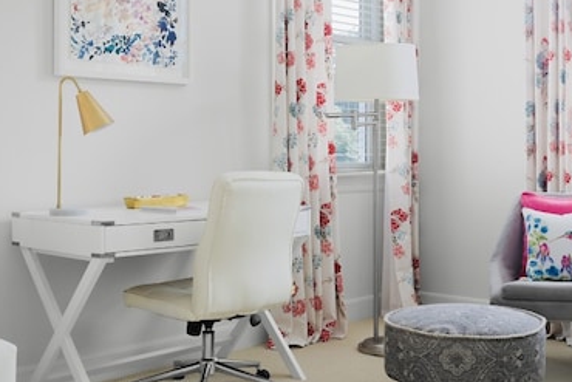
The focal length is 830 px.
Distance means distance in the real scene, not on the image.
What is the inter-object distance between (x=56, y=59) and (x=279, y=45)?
4.04 ft

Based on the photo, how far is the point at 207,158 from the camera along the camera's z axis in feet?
13.6

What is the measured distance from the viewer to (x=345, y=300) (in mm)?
4911

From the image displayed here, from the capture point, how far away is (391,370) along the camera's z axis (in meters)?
3.26

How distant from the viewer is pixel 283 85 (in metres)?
4.33

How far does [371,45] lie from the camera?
4.14 meters

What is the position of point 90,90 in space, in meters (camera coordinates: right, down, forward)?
(-0.85, -0.44, 3.67)

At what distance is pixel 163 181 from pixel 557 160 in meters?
2.10

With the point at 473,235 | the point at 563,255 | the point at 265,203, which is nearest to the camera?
the point at 265,203

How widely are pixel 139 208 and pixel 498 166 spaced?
2.30 meters

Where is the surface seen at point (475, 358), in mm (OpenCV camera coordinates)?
(693, 609, 3061)

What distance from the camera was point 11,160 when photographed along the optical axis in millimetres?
3444

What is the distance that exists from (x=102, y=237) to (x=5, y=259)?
24.1 inches

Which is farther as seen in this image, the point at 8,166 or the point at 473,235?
the point at 473,235

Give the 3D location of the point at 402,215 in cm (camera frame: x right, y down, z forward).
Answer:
(70, 15, 499)

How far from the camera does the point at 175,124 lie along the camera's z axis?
3.99 meters

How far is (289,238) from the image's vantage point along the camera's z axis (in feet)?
11.3

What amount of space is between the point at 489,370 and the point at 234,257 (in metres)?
1.03

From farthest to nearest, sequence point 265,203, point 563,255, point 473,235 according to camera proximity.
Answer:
point 473,235 → point 563,255 → point 265,203

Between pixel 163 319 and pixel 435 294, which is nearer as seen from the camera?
pixel 163 319

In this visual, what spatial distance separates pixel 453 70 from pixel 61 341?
9.59 ft

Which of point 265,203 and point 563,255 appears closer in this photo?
point 265,203

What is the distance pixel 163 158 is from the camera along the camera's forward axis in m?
3.95
